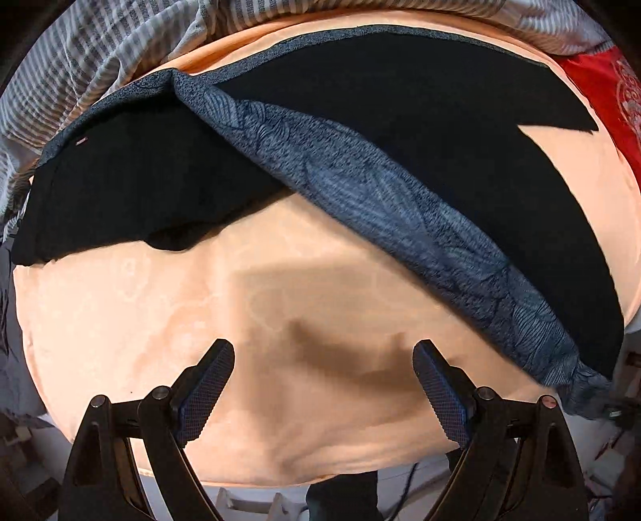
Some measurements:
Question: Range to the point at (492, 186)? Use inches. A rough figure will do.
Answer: 6 inches.

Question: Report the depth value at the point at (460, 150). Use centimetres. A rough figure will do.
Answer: 14 centimetres.

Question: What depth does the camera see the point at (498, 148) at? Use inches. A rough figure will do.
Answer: 6 inches.

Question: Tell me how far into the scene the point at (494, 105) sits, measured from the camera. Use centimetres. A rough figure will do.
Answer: 14 centimetres.

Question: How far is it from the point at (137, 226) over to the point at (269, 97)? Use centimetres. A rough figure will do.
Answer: 14 centimetres.

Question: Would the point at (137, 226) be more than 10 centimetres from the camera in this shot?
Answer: Yes.

